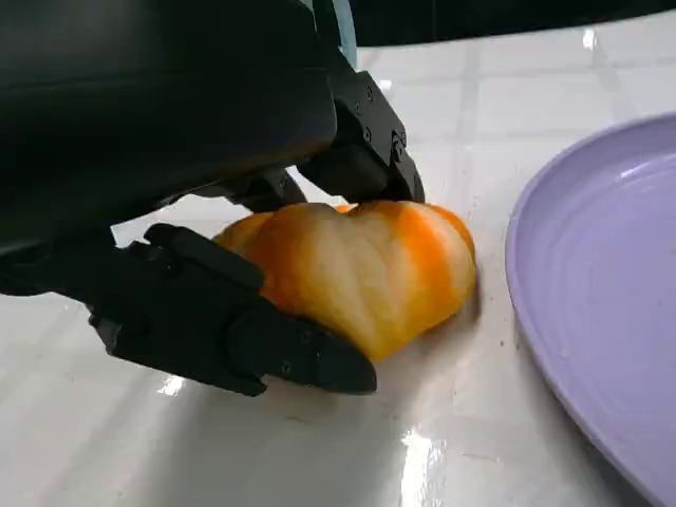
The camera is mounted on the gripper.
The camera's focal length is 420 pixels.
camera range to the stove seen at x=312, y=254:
Not in view.
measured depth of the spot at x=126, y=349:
7.9 centimeters.
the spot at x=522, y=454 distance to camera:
12.2 centimeters.
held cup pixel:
Not found.
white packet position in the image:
White packet not found.
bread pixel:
x=364, y=269
